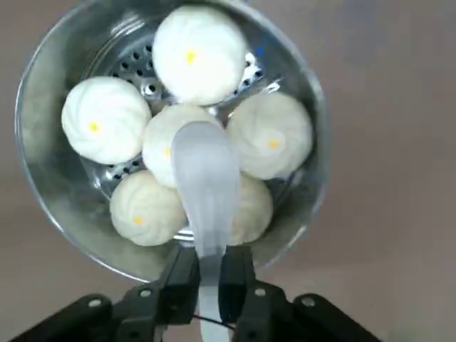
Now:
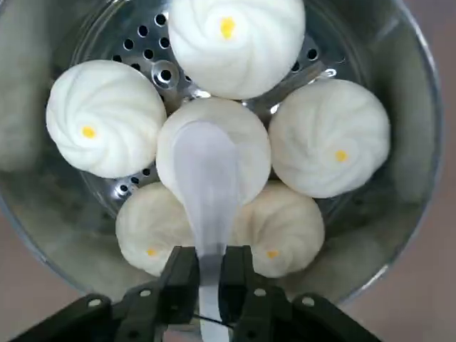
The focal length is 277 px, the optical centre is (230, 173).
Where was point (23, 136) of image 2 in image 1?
[44, 131]
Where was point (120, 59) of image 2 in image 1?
[118, 76]
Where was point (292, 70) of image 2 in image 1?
[245, 86]
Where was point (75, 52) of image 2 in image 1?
[85, 71]
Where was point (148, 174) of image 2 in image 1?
[137, 165]
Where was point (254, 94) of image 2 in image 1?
[212, 101]
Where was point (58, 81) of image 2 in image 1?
[72, 91]
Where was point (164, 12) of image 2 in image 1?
[151, 43]
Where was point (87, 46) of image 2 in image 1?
[94, 67]
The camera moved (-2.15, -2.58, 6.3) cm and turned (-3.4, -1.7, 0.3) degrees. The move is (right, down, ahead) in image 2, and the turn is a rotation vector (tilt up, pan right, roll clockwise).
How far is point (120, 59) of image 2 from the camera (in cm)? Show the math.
Same point in image 1: (118, 76)
Lens distortion: small
With the camera's turn undone = (118, 76) rotated by (3.4, 1.7, -0.3) degrees = (124, 59)
Shift in x = 124 − 120 = 4 px, too small to triangulate
Depth ≈ 19.6 cm
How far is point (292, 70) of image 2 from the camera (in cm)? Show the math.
Same point in image 1: (245, 86)
Lens distortion: small
With the camera's turn undone = (245, 86) rotated by (3.4, 1.7, -0.3) degrees = (253, 67)
Shift in x = 253 − 292 = -39 px
Pixels from centre = 253 − 230 = 23 px
Depth = (focal length × move right − pixels from centre × move ahead) / shift = (277 × (-2.15) − 23 × 6.3) / (-39) = (-595.55 − 144.9) / (-39) = -740.45 / (-39) = 19.0 cm
